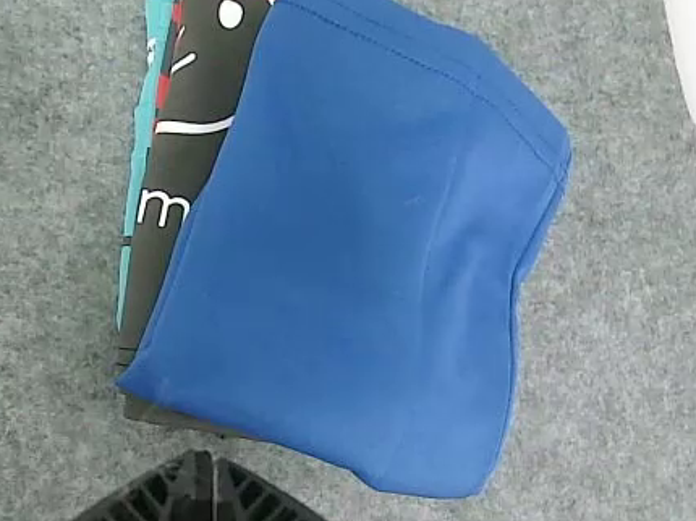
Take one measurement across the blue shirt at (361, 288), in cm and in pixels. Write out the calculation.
True size ≈ 16.5 cm
Edge pixels: (296, 449), (466, 34)
Size in pixels = sqrt((466 - 296)^2 + (449 - 34)^2) = 448 px
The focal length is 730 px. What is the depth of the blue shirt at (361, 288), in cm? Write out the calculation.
Depth = focal length * true size / size in pixels = 730 * 16.5 / 448 = 26.9 cm
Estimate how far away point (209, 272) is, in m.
0.26
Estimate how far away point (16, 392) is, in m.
0.30
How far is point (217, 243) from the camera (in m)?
0.26
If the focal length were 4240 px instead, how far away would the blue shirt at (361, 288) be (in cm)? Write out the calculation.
Depth = focal length * true size / size in pixels = 4240 * 16.5 / 448 = 156.2 cm
